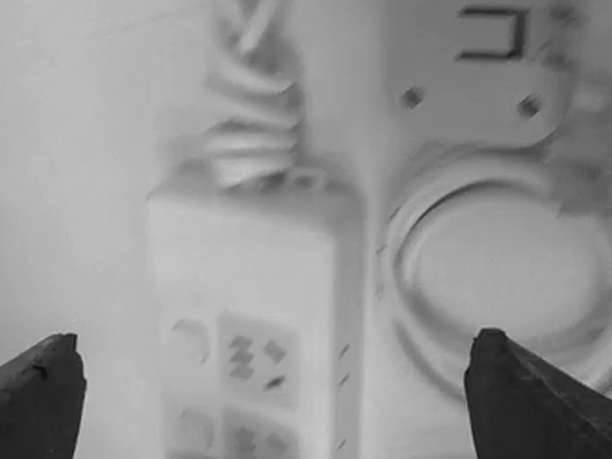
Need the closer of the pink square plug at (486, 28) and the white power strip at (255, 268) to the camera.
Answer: the pink square plug
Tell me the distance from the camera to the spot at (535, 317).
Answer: around 26.0 cm
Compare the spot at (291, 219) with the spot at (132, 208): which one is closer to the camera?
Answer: the spot at (291, 219)
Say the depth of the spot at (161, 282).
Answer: around 29.4 cm
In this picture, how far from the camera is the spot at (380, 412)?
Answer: around 30.3 cm
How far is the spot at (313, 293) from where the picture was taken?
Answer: around 26.3 cm
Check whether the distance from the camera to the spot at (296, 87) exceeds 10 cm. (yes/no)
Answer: yes
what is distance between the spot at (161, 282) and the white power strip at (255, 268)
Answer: around 4.4 cm
